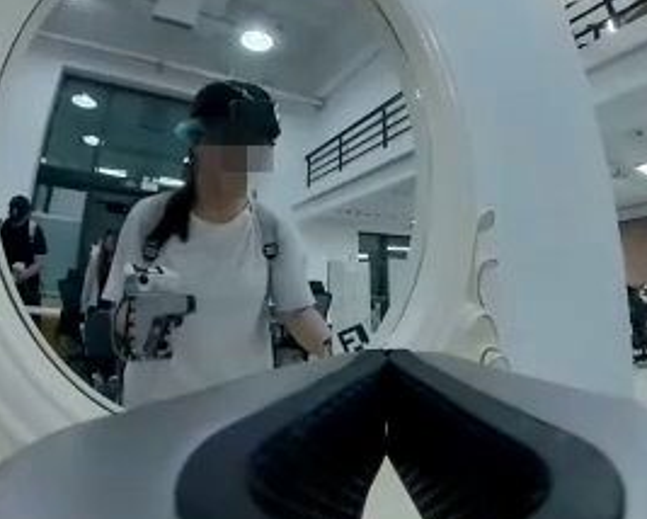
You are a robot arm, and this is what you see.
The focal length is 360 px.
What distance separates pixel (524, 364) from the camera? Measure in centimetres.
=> Somewhere near 48.1 cm.
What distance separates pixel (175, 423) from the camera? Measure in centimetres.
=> Somewhere near 8.0 cm.
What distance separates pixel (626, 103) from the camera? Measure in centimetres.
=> Somewhere near 221.4 cm.
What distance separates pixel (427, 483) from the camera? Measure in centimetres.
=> Somewhere near 9.5 cm.
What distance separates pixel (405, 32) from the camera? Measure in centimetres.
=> Somewhere near 41.5 cm.
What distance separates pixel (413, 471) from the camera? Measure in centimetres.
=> Somewhere near 10.2 cm.
